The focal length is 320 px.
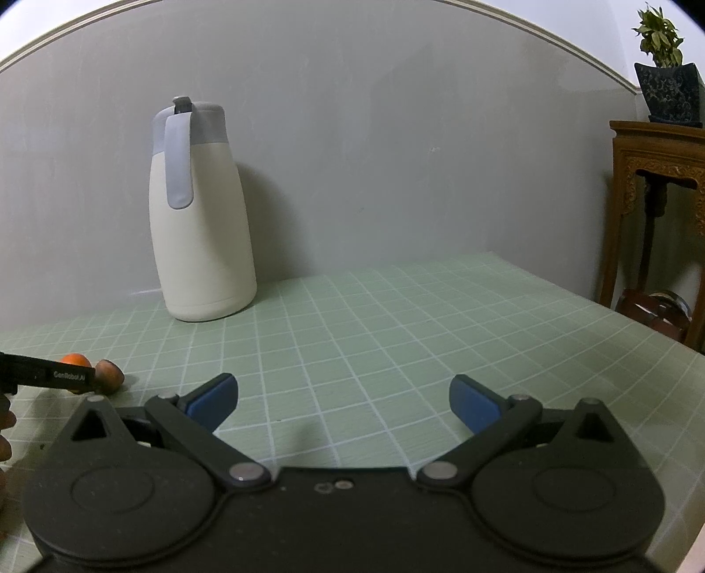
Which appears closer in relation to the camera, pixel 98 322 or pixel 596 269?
pixel 98 322

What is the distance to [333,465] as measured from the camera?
0.170 m

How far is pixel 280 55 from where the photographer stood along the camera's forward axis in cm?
38.9

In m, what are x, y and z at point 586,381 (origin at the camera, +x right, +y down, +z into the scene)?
(0.197, 0.066, 0.208)

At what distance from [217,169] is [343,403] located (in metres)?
0.279

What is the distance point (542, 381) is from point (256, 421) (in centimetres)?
21.8

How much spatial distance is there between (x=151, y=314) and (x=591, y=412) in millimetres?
469

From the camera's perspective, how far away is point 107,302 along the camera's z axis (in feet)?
1.431

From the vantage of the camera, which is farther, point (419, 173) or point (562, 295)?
point (419, 173)

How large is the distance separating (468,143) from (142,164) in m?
0.540

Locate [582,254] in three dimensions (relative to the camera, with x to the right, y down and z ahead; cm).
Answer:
(60.7, -11.7, 67.0)

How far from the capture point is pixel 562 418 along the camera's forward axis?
73 millimetres

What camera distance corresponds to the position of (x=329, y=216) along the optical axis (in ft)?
1.612

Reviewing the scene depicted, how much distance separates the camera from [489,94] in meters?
0.483

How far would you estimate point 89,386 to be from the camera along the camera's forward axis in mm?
194

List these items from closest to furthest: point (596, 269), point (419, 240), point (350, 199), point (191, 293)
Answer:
1. point (191, 293)
2. point (350, 199)
3. point (419, 240)
4. point (596, 269)

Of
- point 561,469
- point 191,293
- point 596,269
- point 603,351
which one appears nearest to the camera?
point 561,469

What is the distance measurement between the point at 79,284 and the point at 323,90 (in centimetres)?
50.2

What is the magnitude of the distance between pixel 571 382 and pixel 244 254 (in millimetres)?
367

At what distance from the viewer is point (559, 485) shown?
0.144 feet

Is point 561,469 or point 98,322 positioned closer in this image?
point 561,469

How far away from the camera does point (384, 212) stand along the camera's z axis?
511 mm

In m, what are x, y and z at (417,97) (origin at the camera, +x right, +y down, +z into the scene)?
(0.121, -0.335, 0.460)
